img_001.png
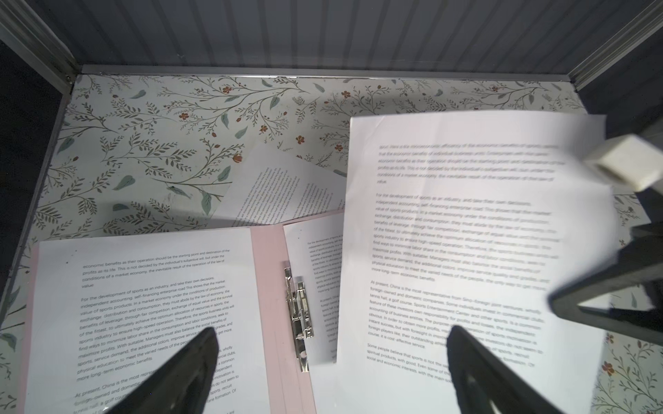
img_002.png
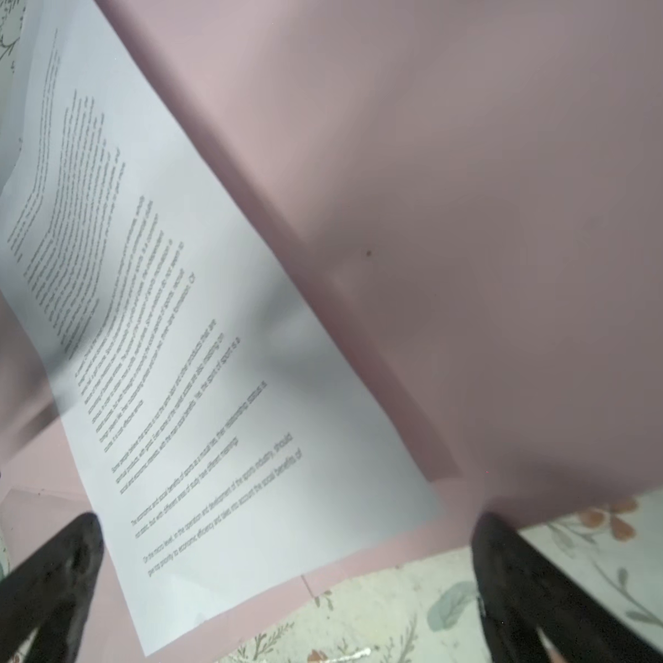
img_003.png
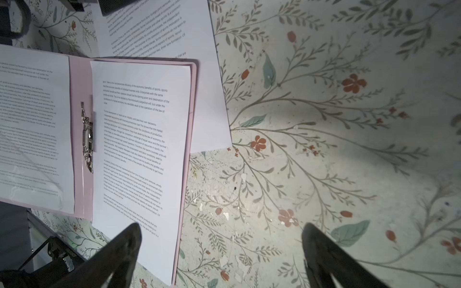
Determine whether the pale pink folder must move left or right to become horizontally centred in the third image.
right
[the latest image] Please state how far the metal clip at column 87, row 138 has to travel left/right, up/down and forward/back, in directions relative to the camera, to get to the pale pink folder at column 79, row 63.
0.1 centimeters to the left, 12.7 centimeters up and 1.6 centimeters back
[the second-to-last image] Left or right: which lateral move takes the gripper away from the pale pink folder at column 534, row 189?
left
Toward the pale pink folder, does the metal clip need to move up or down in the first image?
down
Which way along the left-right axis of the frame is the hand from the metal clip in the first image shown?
right
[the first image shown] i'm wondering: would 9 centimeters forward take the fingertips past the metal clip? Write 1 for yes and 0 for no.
0
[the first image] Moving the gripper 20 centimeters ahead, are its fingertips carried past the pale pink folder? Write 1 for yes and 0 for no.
1
